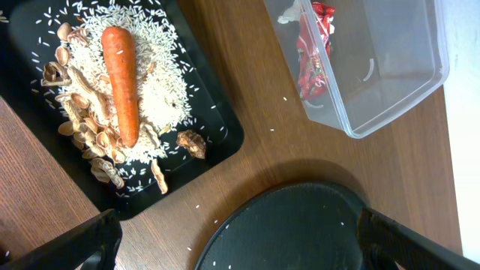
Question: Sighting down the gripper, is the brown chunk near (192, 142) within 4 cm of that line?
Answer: No

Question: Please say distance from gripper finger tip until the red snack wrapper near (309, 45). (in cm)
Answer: 23.2 cm

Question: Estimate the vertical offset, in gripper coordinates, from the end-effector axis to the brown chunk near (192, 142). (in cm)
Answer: 7.1 cm down

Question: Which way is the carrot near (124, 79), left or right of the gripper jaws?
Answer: Left

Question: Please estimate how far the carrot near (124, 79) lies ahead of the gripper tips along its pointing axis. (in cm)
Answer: 19.2 cm

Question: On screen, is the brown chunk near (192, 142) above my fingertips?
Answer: Yes

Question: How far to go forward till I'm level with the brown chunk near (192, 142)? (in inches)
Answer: 7.9 in

